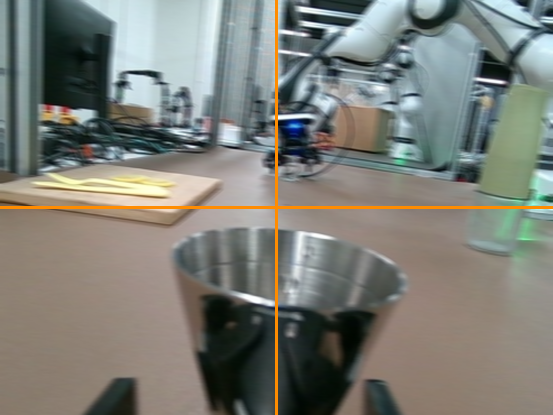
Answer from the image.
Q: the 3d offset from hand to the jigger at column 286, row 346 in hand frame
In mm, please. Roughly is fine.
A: right: 12 mm, then up: 52 mm, then back: 91 mm
